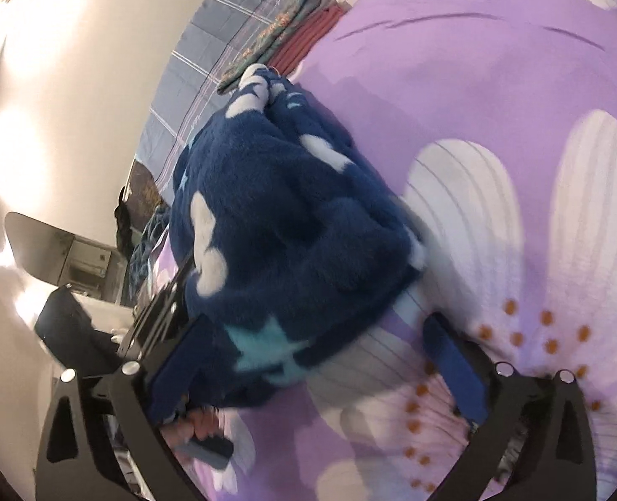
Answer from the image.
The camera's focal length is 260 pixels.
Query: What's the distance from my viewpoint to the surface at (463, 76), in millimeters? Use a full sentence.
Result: Along the camera's viewing axis, the surface at (463, 76) is 87 mm out.
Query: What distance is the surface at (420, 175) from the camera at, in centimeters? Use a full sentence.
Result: Along the camera's viewing axis, the surface at (420, 175) is 10.9 cm out.
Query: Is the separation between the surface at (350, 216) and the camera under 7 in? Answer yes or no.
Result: Yes.
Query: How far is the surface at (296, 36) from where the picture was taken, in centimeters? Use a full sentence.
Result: The surface at (296, 36) has a depth from the camera of 26.8 cm.
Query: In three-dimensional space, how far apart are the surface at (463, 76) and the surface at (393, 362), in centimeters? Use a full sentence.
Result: In the real scene, the surface at (463, 76) and the surface at (393, 362) are separated by 14.4 cm, point to point.
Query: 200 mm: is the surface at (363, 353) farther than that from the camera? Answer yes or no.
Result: No.
